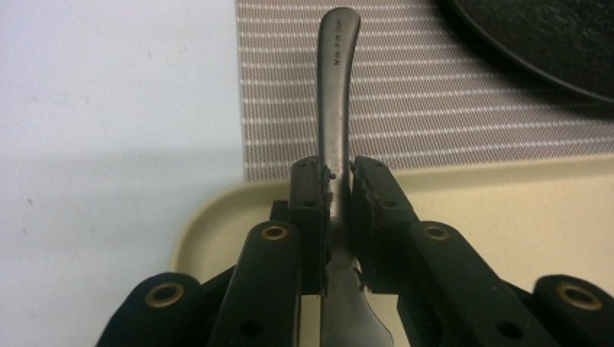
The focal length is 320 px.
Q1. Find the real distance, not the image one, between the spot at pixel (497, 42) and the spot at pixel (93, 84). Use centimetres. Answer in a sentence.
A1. It comes to 21.8 centimeters.

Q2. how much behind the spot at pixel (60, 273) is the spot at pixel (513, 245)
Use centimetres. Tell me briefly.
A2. By about 2.1 centimeters.

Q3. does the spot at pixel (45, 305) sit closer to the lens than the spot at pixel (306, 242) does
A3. No

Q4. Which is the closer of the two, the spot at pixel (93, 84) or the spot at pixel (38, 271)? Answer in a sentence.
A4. The closer one is the spot at pixel (38, 271).

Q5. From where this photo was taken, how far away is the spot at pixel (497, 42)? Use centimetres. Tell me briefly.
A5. 17.2 centimeters from the camera.

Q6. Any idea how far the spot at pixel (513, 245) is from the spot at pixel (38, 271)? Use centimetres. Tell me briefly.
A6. 20.2 centimeters

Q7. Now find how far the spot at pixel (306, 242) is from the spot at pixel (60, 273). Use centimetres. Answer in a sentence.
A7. The distance is about 11.0 centimeters.

